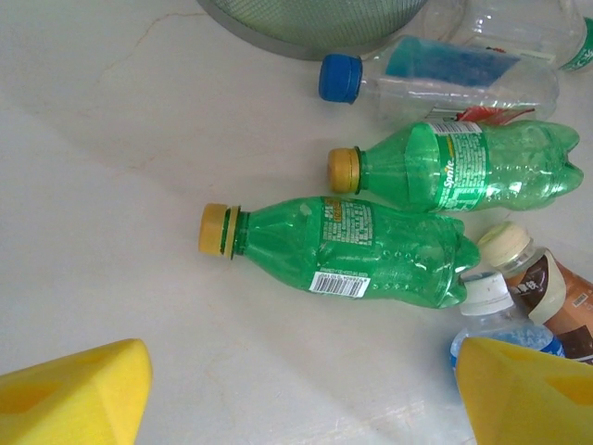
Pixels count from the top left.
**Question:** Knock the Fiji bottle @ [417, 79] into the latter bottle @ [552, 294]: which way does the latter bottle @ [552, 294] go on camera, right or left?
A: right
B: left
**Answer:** A

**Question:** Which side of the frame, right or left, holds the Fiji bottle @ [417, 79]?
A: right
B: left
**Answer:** A

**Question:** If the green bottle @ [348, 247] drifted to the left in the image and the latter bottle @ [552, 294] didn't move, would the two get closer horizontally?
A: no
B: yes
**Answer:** A

